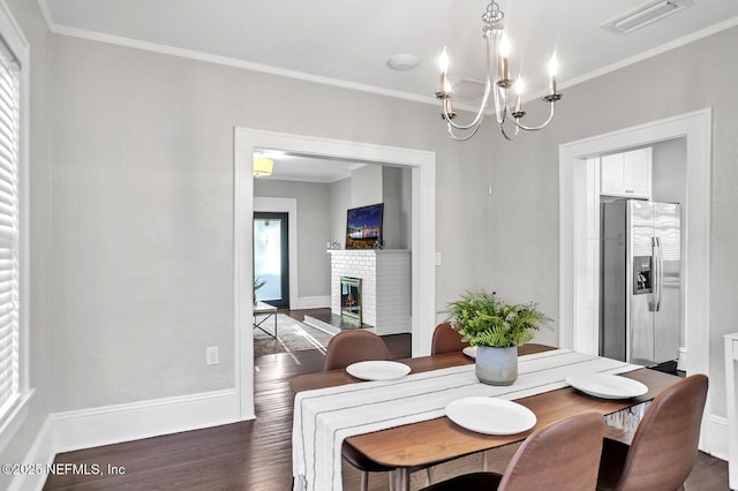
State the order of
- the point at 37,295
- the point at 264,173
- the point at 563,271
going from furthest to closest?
the point at 264,173, the point at 563,271, the point at 37,295

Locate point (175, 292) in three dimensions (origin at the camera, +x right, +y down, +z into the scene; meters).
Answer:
(-1.28, 0.31, 2.98)

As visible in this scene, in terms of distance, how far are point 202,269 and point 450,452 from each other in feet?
7.60

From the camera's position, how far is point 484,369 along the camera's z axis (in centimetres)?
176

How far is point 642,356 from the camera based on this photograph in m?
4.11

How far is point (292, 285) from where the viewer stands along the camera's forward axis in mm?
8766

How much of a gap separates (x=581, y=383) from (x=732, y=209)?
1.70 metres

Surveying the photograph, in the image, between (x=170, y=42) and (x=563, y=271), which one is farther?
(x=563, y=271)

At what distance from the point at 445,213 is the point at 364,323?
3079 mm

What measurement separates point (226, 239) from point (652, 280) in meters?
3.76

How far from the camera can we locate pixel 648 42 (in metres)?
2.83

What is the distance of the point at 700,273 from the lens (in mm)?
2711

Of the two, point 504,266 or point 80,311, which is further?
point 504,266

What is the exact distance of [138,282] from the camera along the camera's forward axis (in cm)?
288

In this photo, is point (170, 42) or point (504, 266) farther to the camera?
point (504, 266)

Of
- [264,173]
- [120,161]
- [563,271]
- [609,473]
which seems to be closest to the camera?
[609,473]

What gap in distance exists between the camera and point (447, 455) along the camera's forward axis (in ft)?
3.99

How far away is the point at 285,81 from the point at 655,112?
2.56 m

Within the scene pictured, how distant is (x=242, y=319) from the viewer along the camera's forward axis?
3.18 metres

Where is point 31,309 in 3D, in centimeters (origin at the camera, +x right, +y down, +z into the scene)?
(-165, 31, 219)

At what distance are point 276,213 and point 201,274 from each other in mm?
5812

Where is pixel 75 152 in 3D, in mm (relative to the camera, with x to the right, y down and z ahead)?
(-1770, -560, 2707)

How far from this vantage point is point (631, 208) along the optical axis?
13.0ft
